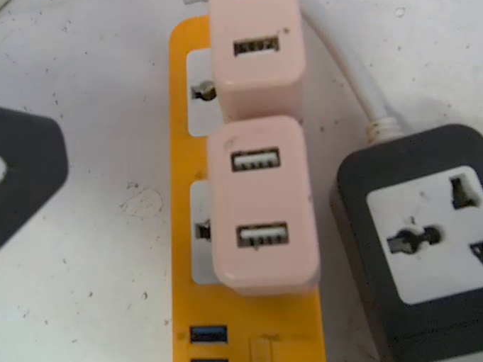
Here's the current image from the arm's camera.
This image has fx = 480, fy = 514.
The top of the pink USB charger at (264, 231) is 0.077 m above the tabletop.
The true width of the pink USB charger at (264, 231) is 0.025 m.
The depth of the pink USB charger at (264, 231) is 0.118 m.
